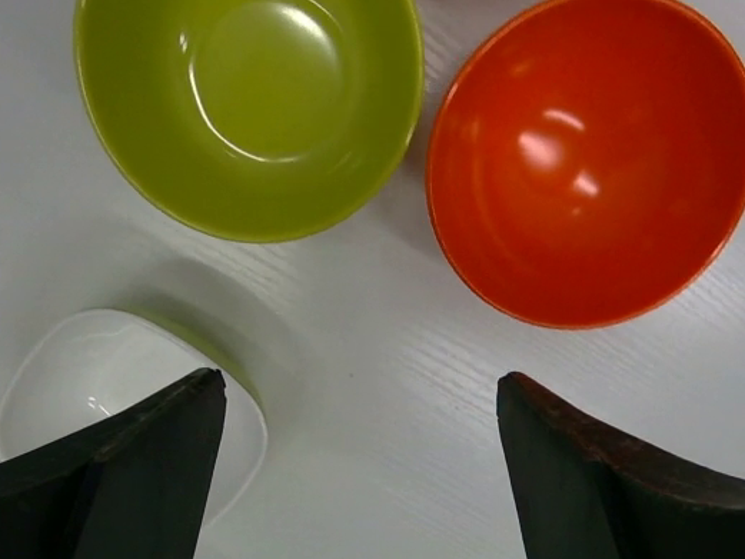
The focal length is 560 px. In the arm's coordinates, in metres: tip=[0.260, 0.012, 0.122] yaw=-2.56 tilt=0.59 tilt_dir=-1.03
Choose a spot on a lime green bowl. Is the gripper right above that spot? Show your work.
Lime green bowl: at (253, 96)
Where the gripper would land: (364, 283)
Error right in the image ≈ -0.043 m
Error up in the image ≈ 0.080 m
Image right, in the arm's axes = (cos(yaw), sin(yaw)) = (cos(-2.56), sin(-2.56)) = (-0.836, -0.549)
Image up, in the arm's axes = (-sin(yaw), cos(yaw)) = (0.549, -0.836)
Move = error right * image right + error up * image up = -0.043 * (-0.836, -0.549) + 0.080 * (0.549, -0.836) = (0.080, -0.043) m
Goal = tip + move = (0.260, 0.012) + (0.080, -0.043) = (0.340, -0.031) m
Distance to move = sqrt(0.080^2 + (-0.043)^2) = 0.091 m
Lined up (within 0.02 m)? 0.091 >= 0.02, so no
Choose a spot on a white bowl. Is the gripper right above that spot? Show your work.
White bowl: at (100, 360)
Where the gripper would land: (364, 283)
Error right in the image ≈ -0.126 m
Error up in the image ≈ -0.035 m
Image right, in the arm's axes = (cos(yaw), sin(yaw)) = (cos(-2.56), sin(-2.56)) = (-0.836, -0.549)
Image up, in the arm's axes = (-sin(yaw), cos(yaw)) = (0.549, -0.836)
Move = error right * image right + error up * image up = -0.126 * (-0.836, -0.549) + (-0.035) * (0.549, -0.836) = (0.086, 0.098) m
Goal = tip + move = (0.260, 0.012) + (0.086, 0.098) = (0.346, 0.110) m
Distance to move = sqrt(0.086^2 + 0.098^2) = 0.130 m
Lined up (within 0.02 m)? 0.130 >= 0.02, so no
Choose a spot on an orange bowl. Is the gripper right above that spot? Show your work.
Orange bowl: at (597, 139)
Where the gripper would land: (364, 283)
Error right in the image ≈ 0.093 m
Error up in the image ≈ 0.062 m
Image right, in the arm's axes = (cos(yaw), sin(yaw)) = (cos(-2.56), sin(-2.56)) = (-0.836, -0.549)
Image up, in the arm's axes = (-sin(yaw), cos(yaw)) = (0.549, -0.836)
Move = error right * image right + error up * image up = 0.093 * (-0.836, -0.549) + 0.062 * (0.549, -0.836) = (-0.044, -0.103) m
Goal = tip + move = (0.260, 0.012) + (-0.044, -0.103) = (0.216, -0.091) m
Distance to move = sqrt((-0.044)^2 + (-0.103)^2) = 0.112 m
Lined up (within 0.02 m)? 0.112 >= 0.02, so no
